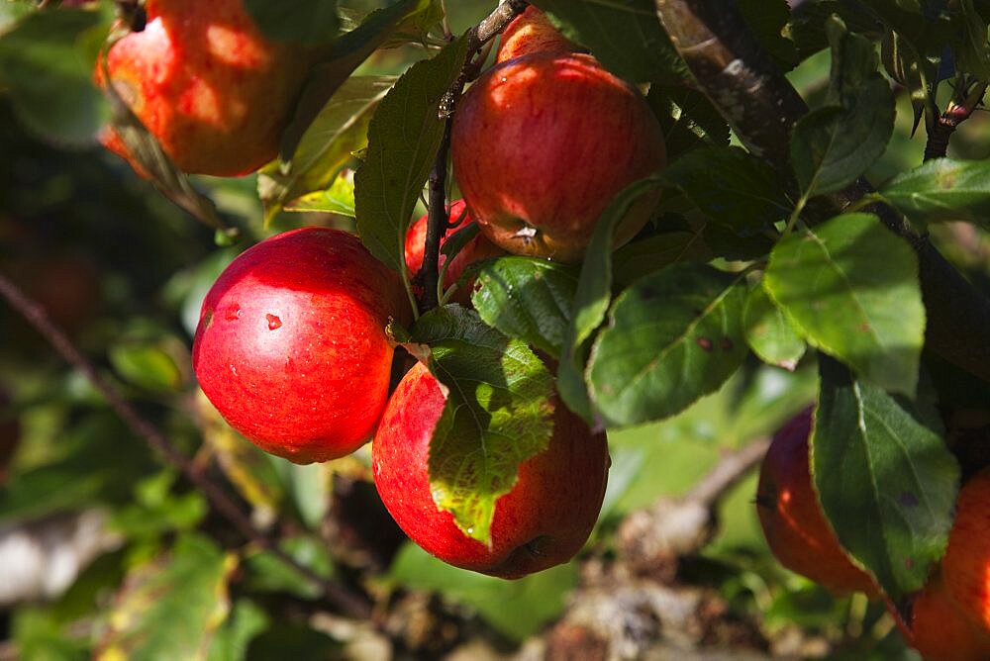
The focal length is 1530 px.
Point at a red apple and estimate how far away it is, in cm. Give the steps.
Position in the image: (300, 342)
Edges: (284, 455), (316, 228)
Apparent size = √((316 − 284)² + (455 − 228)²) = 229 px
Actual size ≈ 7.7 cm
Depth = focal length × actual size / apparent size = 1530 × 7.7 / 229 = 51.4 cm
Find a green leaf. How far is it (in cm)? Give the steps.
Position in the image: (593, 299)
Edges: (567, 406), (633, 182)
Apparent size = √((633 − 567)² + (406 − 182)²) = 234 px
Actual size ≈ 6.6 cm
Depth = focal length × actual size / apparent size = 1530 × 6.6 / 234 = 43.2 cm
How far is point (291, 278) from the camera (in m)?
0.514
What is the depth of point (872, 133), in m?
0.457
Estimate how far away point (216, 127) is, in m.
0.452
